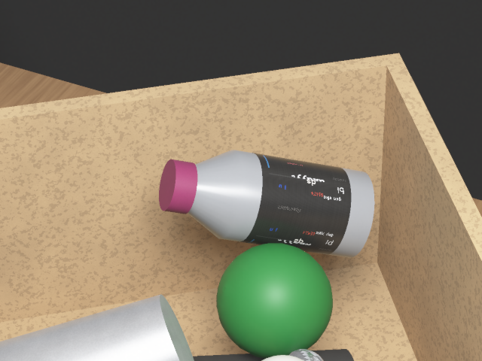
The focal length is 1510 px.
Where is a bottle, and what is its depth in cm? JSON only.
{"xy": [273, 201], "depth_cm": 85.5}
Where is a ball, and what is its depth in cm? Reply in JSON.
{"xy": [274, 300], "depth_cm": 83.3}
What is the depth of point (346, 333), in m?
0.99
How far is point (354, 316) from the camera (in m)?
1.00
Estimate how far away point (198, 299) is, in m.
1.02
